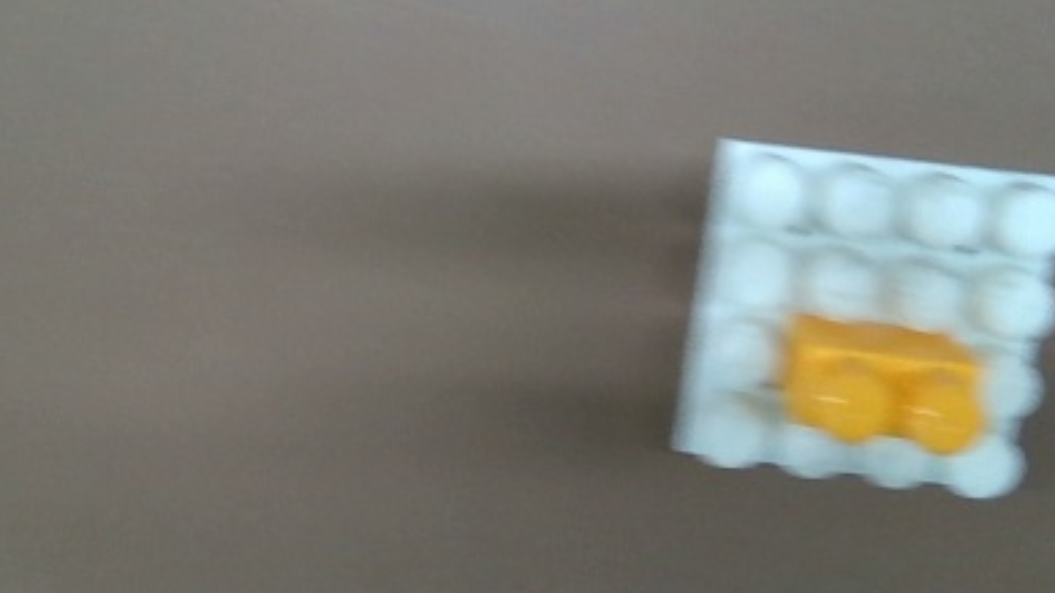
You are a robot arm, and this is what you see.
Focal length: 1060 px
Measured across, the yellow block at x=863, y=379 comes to 40 millimeters.
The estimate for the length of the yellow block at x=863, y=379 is 64 millimeters.
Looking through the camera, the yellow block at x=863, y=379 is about 366 millimeters away.
